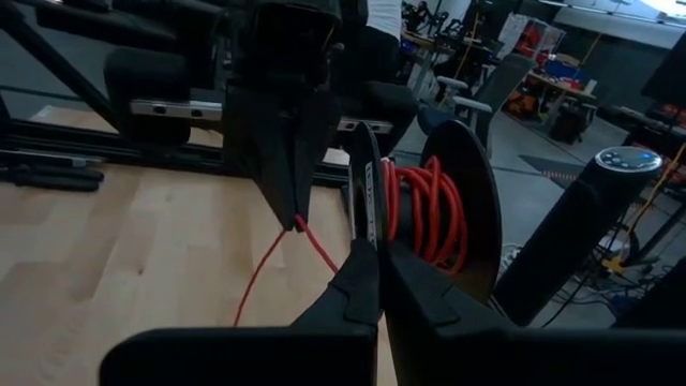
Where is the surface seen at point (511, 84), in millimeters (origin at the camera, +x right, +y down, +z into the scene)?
(1188, -789, 2468)

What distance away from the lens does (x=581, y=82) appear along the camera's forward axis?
5.13 metres

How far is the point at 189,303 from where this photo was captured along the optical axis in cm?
39.9

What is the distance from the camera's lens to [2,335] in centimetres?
31.8

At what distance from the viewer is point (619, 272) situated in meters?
2.15

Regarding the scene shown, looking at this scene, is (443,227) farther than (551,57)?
No

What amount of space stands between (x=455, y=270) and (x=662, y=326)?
84.57 inches

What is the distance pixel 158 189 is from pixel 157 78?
420mm

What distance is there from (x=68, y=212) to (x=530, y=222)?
302.1 cm

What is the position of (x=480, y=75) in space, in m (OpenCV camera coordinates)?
(1.482, -1.304, 3.791)

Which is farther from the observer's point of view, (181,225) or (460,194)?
(181,225)

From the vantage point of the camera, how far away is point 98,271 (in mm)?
399

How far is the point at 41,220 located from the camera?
1.427ft

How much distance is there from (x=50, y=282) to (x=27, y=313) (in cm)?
4.0

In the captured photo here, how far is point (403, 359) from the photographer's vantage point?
0.08 m

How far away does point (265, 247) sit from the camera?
1.694 ft

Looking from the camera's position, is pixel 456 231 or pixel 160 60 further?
pixel 160 60
